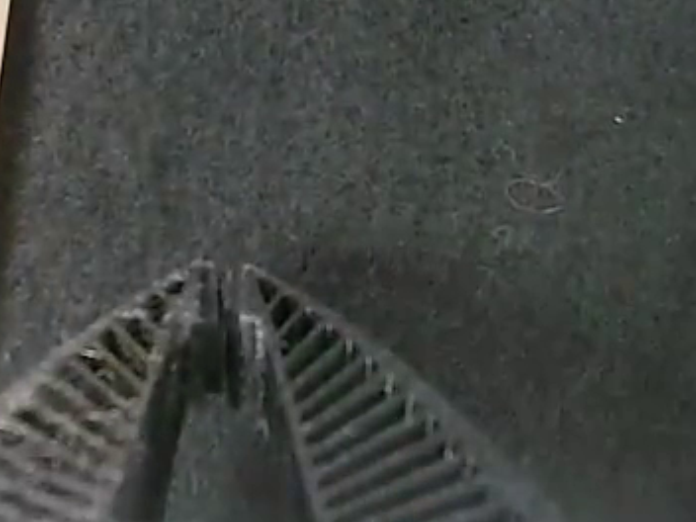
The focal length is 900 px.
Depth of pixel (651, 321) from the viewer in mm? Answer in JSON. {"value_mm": 162}
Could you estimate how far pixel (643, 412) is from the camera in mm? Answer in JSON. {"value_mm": 161}
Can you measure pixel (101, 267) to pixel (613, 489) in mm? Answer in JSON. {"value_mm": 93}
